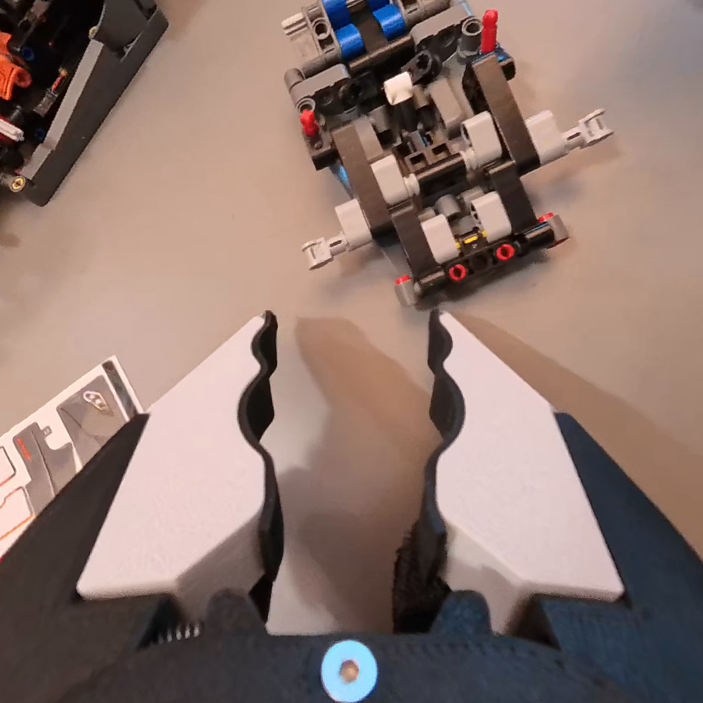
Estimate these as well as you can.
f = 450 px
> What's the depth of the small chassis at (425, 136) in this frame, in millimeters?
165
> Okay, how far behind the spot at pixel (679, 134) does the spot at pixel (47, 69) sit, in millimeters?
44
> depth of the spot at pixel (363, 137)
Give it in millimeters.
165
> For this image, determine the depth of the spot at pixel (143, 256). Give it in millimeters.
186
